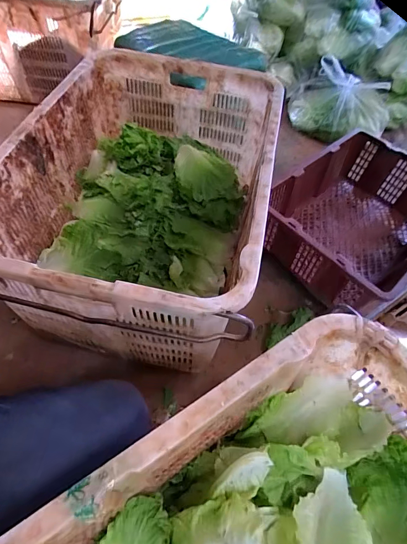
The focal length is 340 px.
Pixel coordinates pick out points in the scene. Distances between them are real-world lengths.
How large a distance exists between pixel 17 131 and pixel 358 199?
35.02 inches

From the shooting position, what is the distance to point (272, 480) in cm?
43.3

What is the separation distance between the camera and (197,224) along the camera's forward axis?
827 millimetres

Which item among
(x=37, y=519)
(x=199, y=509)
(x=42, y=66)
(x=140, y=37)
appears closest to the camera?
(x=37, y=519)

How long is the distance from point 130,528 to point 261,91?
90.8 centimetres

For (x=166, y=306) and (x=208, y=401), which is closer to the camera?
(x=208, y=401)

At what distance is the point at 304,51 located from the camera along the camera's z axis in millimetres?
1425

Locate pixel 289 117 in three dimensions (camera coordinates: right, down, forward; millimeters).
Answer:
(355, -637, 1392)

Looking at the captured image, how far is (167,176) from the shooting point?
34.66 inches

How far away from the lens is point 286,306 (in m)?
0.878

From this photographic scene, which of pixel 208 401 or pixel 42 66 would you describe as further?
pixel 42 66

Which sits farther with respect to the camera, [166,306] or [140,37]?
[140,37]

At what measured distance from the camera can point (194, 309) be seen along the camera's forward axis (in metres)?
0.424

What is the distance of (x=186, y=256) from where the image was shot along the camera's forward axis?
32.03 inches

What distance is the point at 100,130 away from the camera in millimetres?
918

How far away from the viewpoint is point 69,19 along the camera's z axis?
1122 millimetres

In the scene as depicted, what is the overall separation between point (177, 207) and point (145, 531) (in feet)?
2.078

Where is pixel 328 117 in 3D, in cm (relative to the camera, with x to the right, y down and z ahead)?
(48.8, -60.2, 132.1)

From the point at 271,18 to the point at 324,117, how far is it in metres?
0.499

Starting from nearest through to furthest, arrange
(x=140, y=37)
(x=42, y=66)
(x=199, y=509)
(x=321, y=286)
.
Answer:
(x=199, y=509) < (x=321, y=286) < (x=140, y=37) < (x=42, y=66)

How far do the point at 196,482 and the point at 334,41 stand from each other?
5.383 ft

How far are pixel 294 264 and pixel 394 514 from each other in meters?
0.486

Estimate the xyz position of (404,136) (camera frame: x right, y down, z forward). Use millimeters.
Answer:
(908, -610, 1525)
